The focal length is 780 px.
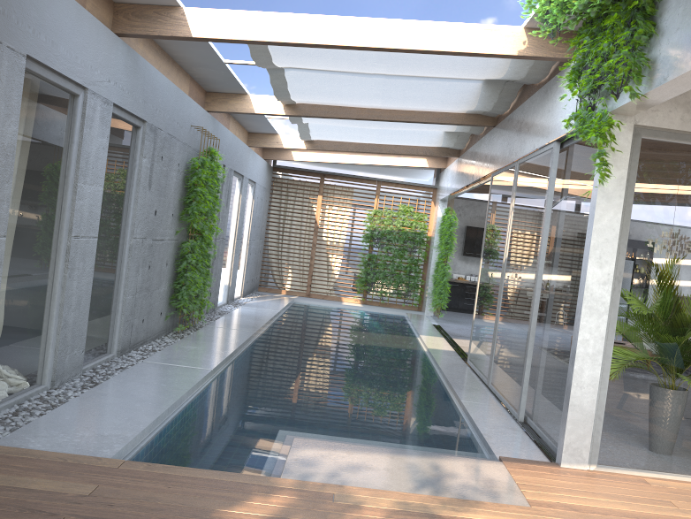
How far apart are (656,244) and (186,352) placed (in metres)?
5.47

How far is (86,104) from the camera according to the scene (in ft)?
21.4

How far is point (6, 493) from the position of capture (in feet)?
13.5

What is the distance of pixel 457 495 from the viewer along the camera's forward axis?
16.2ft

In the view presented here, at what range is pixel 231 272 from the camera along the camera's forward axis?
15117mm

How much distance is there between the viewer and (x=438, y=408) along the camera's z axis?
314 inches

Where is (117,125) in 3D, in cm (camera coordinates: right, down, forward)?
(-216, -127, 757)

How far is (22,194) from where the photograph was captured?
18.7 ft

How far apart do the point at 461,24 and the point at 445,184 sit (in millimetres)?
10323

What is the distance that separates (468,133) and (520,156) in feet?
16.1

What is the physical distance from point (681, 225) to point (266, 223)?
14.3 metres

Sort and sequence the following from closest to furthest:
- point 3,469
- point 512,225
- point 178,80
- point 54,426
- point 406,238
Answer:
point 3,469, point 54,426, point 512,225, point 178,80, point 406,238

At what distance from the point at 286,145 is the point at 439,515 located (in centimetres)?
1182

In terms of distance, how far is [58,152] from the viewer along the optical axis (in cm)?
626

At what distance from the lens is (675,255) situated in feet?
19.3

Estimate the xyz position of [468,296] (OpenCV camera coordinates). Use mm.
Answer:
(3245, 977, 20471)

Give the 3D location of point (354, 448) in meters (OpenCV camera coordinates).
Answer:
(0.07, 1.39, 5.77)

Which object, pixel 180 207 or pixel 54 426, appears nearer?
pixel 54 426

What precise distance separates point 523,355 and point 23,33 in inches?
203

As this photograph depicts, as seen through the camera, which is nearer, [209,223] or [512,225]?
[512,225]

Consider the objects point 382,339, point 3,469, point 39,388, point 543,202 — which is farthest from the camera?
point 382,339

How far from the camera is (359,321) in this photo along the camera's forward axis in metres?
15.8

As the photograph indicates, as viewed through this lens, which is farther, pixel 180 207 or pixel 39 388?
pixel 180 207
